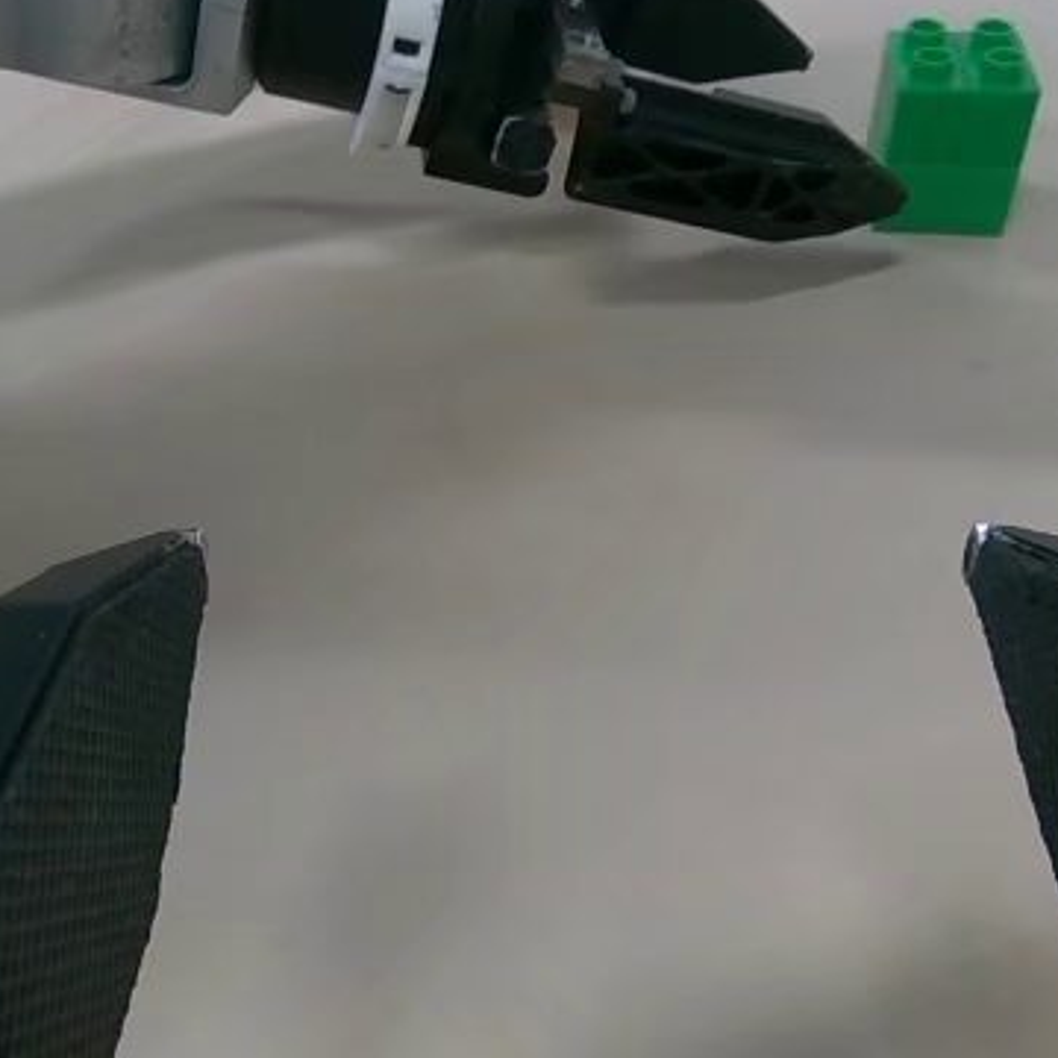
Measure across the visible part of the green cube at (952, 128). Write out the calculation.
True span: about 4.7 cm
Endpoints: (947, 232), (958, 30)
Apparent span = sqrt((958 - 947)^2 + (232 - 30)^2) = 202 px
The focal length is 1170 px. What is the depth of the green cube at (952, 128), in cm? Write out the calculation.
Depth = focal length * true span / apparent span = 1170 * 4.7 / 202 = 27.2 cm
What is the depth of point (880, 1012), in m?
0.144
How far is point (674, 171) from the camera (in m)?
0.238
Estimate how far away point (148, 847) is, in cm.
8.5
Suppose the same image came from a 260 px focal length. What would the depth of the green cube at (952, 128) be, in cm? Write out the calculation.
Depth = focal length * true span / apparent span = 260 * 4.7 / 202 = 6.0 cm
